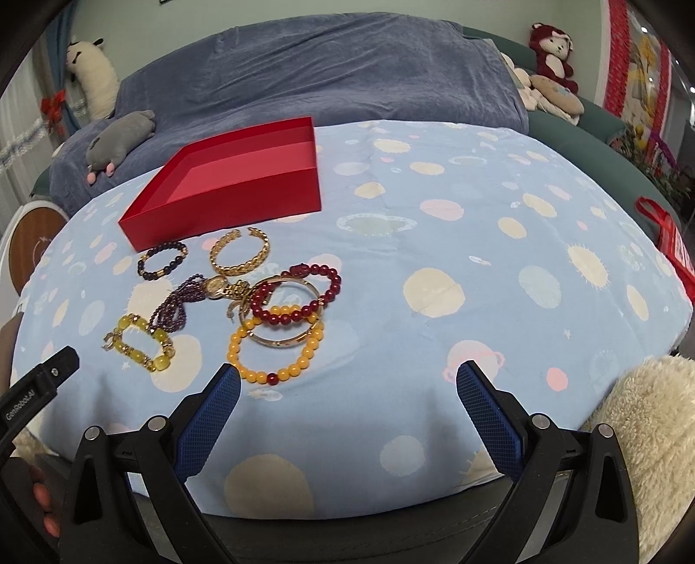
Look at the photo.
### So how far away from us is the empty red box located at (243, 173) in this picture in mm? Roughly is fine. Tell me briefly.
It's 349 mm away.

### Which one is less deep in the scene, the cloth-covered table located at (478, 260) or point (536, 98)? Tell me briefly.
It's the cloth-covered table located at (478, 260).

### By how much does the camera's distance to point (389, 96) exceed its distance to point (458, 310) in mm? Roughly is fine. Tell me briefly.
My estimate is 680 mm.

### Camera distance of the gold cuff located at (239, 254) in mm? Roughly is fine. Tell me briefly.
The gold cuff located at (239, 254) sits about 233 mm away.

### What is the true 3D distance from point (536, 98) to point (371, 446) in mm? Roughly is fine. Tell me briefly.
That's roughly 1967 mm.

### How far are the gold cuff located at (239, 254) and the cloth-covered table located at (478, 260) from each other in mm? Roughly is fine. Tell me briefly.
About 213 mm.

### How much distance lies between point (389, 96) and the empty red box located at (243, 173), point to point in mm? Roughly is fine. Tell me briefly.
Best guess: 856 mm.

